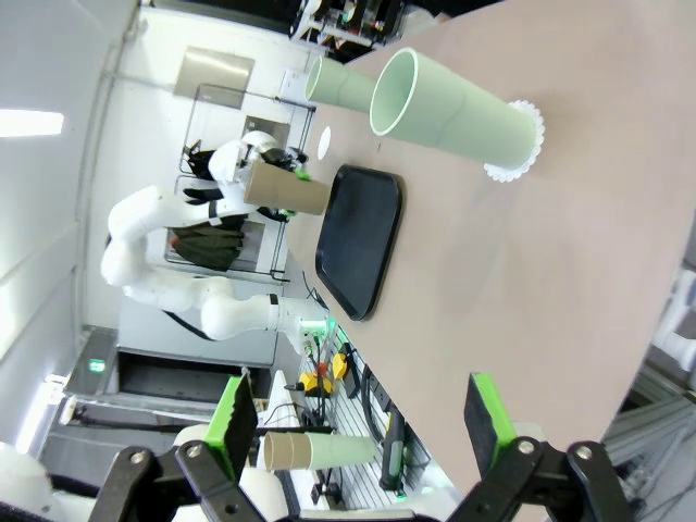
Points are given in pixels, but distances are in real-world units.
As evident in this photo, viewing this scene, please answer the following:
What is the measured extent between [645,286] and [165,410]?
4353 mm

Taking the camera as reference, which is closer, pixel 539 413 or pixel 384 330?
pixel 539 413

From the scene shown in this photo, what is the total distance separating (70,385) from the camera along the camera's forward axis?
344.6cm

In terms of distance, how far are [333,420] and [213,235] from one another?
3570 mm

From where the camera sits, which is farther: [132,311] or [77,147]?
[132,311]

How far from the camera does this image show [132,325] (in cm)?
429.5

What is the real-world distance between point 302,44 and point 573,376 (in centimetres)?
485.5

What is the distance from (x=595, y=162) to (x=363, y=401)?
2.563ft

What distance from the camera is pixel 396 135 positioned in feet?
1.11

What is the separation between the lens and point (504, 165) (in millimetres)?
391

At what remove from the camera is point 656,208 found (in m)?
0.24

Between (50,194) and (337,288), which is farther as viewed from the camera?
(50,194)

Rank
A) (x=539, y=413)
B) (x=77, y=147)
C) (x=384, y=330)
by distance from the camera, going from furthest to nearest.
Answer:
(x=77, y=147) → (x=384, y=330) → (x=539, y=413)

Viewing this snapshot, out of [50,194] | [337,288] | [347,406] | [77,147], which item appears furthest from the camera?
[77,147]

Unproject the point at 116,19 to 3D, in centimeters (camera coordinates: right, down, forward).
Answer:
(-247.7, -272.9, 305.0)

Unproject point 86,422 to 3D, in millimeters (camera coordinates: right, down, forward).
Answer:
(-563, 317, 673)

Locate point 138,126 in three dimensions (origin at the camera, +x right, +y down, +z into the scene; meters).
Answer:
(-2.375, -1.670, 3.812)

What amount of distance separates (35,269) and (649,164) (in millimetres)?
3662

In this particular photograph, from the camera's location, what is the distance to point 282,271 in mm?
4849

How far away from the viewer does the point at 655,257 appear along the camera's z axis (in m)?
0.24

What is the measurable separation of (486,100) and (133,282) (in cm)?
100.8

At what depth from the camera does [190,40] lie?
3.73 metres

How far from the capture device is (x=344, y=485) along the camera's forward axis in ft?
3.19
